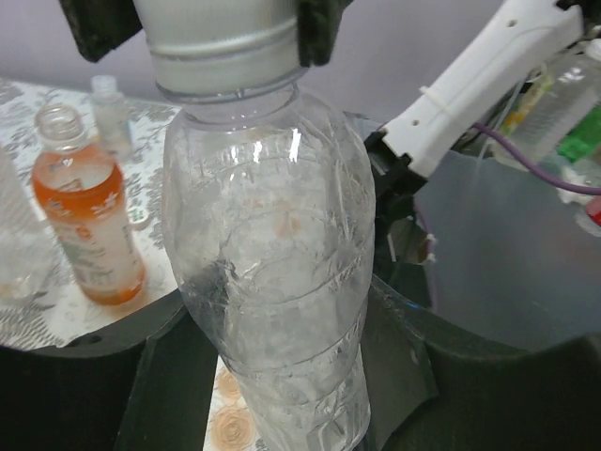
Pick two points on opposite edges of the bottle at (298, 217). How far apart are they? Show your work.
Actual size ≈ 5.4 cm
Edges: (164, 235), (375, 208)
Size in the image = √((375 - 164)² + (235 - 208)²) = 213 px
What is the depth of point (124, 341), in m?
0.074
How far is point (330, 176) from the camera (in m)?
0.079
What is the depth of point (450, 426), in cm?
6.1
